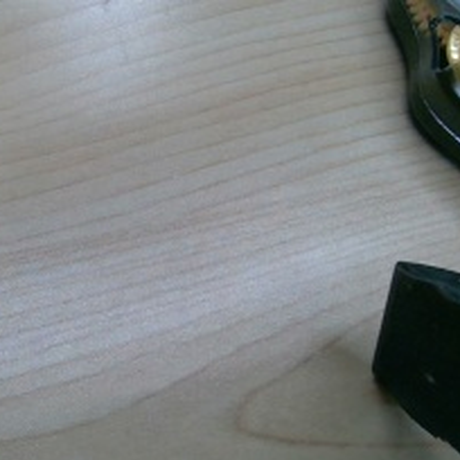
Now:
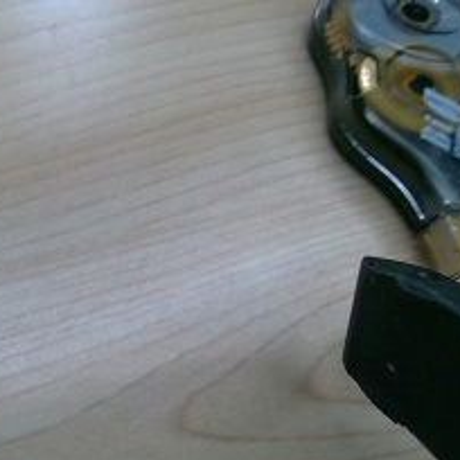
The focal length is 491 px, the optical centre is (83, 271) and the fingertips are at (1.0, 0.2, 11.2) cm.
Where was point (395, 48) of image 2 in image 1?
out of view
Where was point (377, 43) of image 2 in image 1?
out of view
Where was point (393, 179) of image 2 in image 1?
out of view
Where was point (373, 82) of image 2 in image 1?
out of view
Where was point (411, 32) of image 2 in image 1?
out of view
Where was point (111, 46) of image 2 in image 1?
[168, 20]
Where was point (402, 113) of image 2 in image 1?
out of view
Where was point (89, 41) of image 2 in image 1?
[144, 16]
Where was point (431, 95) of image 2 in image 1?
out of view
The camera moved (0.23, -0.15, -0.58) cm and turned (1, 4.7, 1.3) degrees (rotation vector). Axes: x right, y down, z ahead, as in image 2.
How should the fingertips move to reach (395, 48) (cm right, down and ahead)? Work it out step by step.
In image 1: out of view, so can't triangulate
Depth ≈ 13.0 cm
Right of the camera ≈ 8.4 cm
Down from the camera ≈ -6.0 cm
From the fingertips = (right, down, depth) - fingertips = (8.4, -6.0, 13.0) - (1.0, 0.2, 11.2) = (7.4, -6.2, 1.8) cm
Between the fingers? no
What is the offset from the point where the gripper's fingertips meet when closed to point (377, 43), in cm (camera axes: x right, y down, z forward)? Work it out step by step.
In image 1: out of view, so can't triangulate
Depth ≈ 13.1 cm
Right of the camera = (x - centre x) * depth / focal length = (377 - 83) * 13.1 / 491 = 7.8 cm
Down from the camera = (y - centre y) * depth / focal length = (43 - 271) * 13.1 / 491 = -6.1 cm
From the fingertips = (right, down, depth) - fingertips = (7.8, -6.1, 13.1) - (1.0, 0.2, 11.2) = (6.8, -6.3, 1.9) cm
Between the fingers? no
